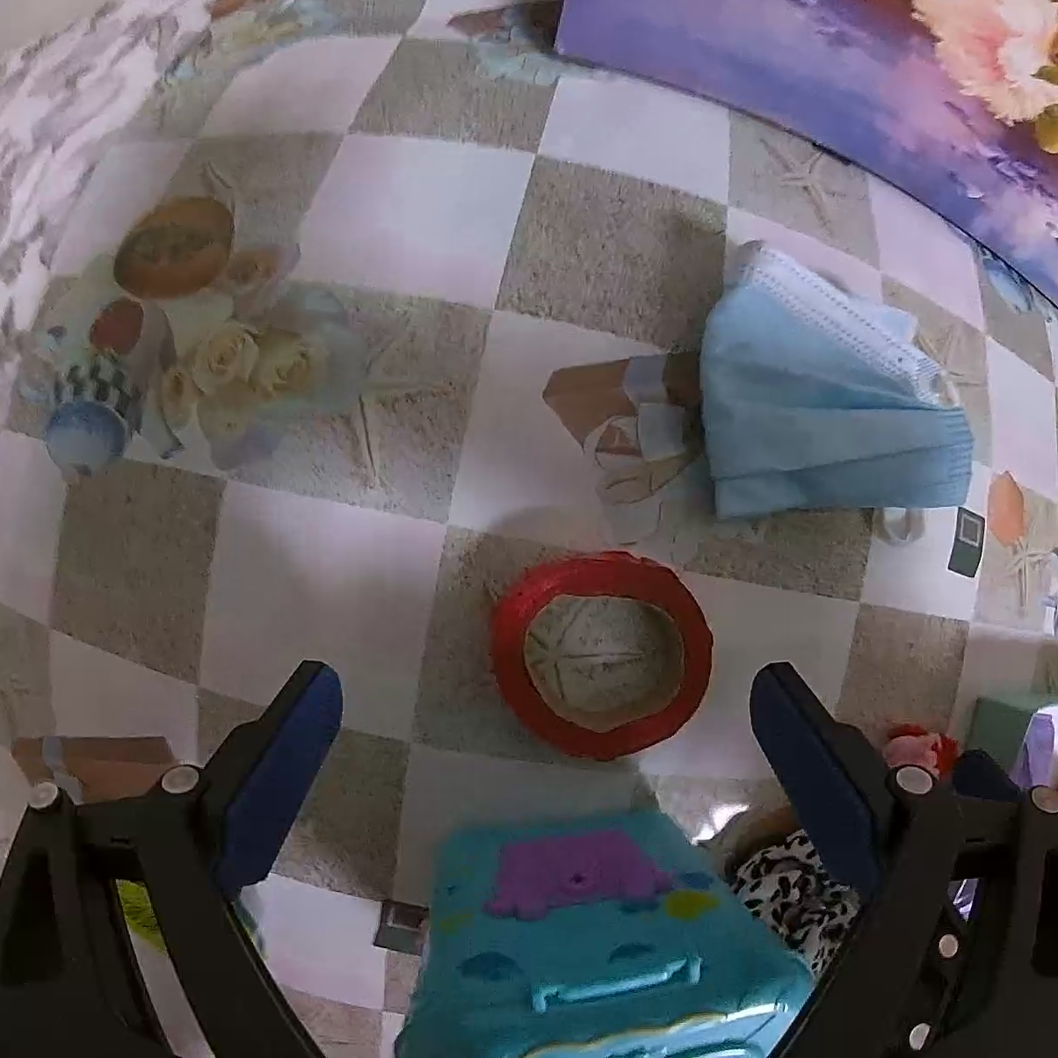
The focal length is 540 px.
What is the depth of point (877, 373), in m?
0.130
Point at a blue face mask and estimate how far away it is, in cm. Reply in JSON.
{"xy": [820, 397], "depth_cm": 12.9}
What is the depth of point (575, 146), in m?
0.150
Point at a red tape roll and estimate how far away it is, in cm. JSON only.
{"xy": [600, 576], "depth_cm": 13.1}
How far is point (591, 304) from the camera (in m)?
0.148
